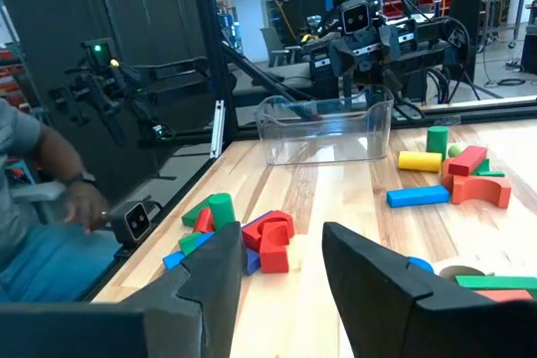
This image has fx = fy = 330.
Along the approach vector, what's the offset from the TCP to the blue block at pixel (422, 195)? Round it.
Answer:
30 centimetres
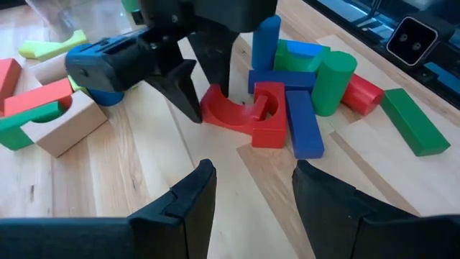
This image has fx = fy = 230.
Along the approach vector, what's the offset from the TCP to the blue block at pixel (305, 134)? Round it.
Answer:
10 centimetres
